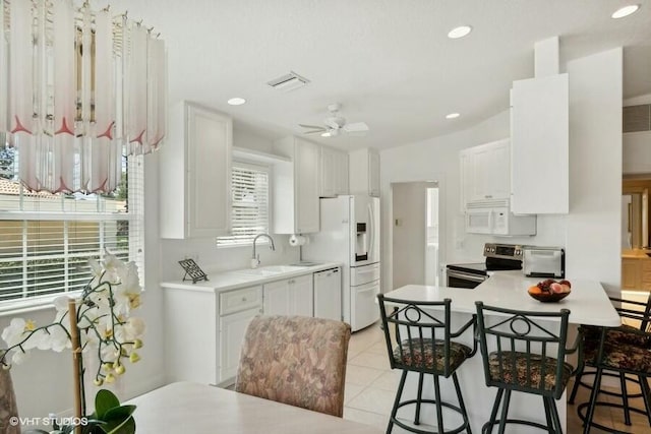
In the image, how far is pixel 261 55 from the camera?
8.95 feet

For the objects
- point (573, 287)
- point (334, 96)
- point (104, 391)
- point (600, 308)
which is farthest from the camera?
point (334, 96)

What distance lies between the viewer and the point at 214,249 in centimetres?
414

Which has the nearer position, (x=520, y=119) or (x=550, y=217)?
(x=520, y=119)

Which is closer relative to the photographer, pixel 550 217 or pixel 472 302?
pixel 472 302

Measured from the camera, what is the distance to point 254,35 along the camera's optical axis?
2.44 metres

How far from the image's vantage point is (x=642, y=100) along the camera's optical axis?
14.0ft

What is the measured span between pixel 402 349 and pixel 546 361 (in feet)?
2.56

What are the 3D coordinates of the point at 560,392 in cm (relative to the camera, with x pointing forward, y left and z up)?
(199, -117, -88)

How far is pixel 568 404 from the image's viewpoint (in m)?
3.07

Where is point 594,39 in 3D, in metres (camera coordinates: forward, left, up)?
(3.04, -2.04, 1.35)

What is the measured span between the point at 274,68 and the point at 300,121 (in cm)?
140

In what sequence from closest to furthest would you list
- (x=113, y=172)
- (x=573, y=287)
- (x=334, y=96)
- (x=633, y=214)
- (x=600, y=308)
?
(x=113, y=172) → (x=600, y=308) → (x=573, y=287) → (x=334, y=96) → (x=633, y=214)

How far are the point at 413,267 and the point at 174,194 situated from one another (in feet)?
14.8

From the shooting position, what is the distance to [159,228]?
354cm

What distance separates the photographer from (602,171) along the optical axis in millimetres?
3336

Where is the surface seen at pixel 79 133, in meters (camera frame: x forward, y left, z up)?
(1.08, 0.67, 0.23)

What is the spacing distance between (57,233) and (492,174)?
414 centimetres

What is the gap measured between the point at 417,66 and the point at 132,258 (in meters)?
2.85

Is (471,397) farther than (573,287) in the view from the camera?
No

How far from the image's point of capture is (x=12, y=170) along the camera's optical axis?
2.54 metres

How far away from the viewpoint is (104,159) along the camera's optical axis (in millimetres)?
1164

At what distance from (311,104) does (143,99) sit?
2786 mm
